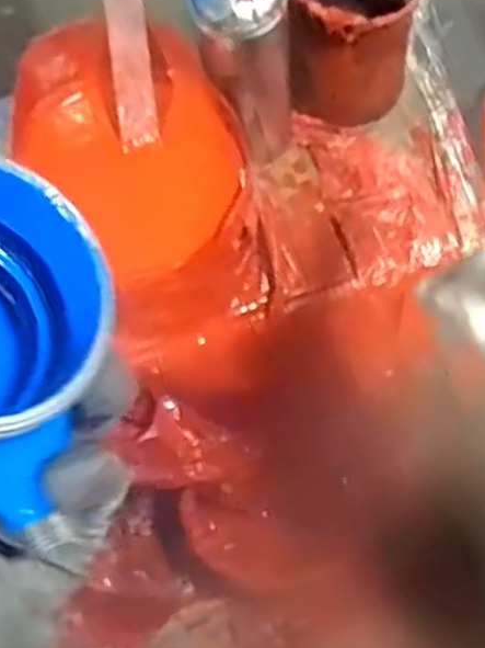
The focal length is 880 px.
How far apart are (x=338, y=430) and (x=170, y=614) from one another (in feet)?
0.760

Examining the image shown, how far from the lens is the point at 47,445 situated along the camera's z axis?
0.911 feet

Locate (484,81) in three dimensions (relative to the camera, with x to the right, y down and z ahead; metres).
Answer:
(0.282, -0.280, 1.035)

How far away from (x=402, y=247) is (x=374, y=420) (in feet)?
0.524

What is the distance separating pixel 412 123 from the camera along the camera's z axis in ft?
2.365

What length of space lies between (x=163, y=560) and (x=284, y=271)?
30.9 cm

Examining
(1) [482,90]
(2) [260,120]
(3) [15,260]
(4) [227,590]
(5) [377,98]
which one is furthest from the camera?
(1) [482,90]

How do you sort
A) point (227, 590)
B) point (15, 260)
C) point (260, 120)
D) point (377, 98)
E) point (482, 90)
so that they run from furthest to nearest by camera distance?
point (482, 90), point (227, 590), point (377, 98), point (260, 120), point (15, 260)

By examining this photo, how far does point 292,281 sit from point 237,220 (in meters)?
0.084

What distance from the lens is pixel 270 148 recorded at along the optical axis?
68.7cm

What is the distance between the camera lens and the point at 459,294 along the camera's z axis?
15.41 inches

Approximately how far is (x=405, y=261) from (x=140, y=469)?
10.09 inches

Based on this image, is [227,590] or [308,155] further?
[227,590]

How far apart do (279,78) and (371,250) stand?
0.141m

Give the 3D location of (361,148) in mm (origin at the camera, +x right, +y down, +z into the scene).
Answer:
(94, -137, 702)

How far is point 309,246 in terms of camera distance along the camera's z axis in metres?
0.678

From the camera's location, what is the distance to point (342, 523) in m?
0.788

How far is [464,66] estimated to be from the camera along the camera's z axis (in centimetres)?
106.4

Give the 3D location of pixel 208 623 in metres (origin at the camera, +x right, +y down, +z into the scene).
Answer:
(-0.032, 0.274, 0.790)

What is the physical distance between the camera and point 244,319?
2.159ft

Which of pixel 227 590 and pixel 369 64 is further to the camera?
pixel 227 590

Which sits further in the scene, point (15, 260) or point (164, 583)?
point (164, 583)

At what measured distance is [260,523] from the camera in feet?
2.585
